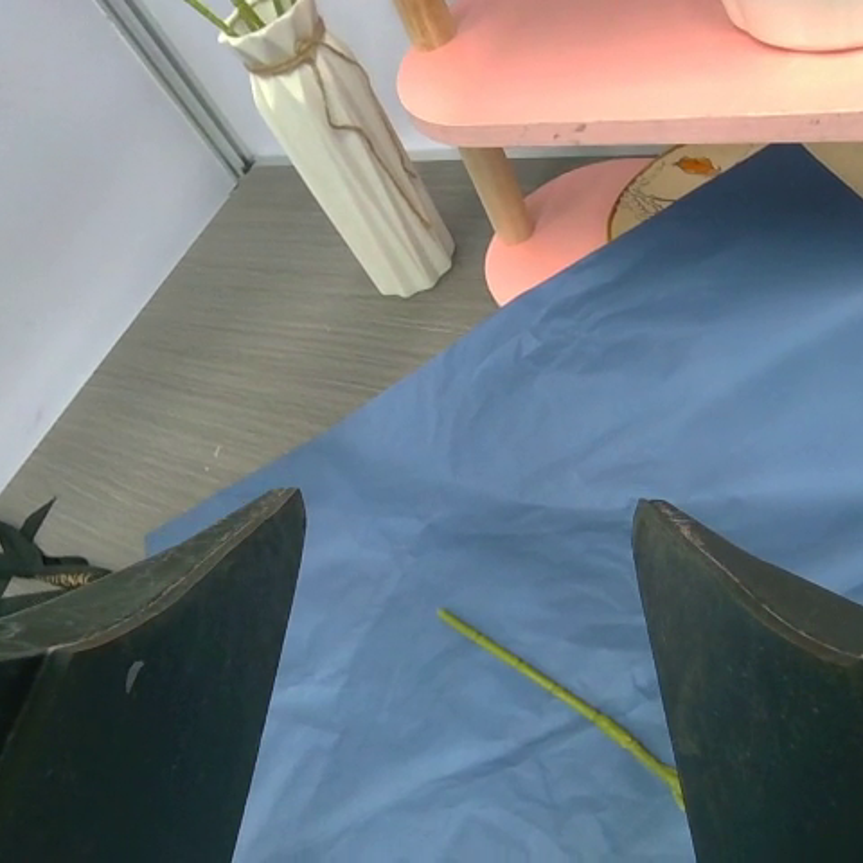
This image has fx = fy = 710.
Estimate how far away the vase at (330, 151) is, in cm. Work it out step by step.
True span ≈ 7.5 cm
Edges: (299, 172), (386, 117)
Span in the image = √((386 − 299)² + (172 − 117)²) = 103 px
Distance = focal length × true span ÷ span in the image = 710 × 7.5 ÷ 103 = 51.7 cm
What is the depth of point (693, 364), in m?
0.42
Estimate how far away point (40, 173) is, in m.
0.72
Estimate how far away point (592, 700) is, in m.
0.38
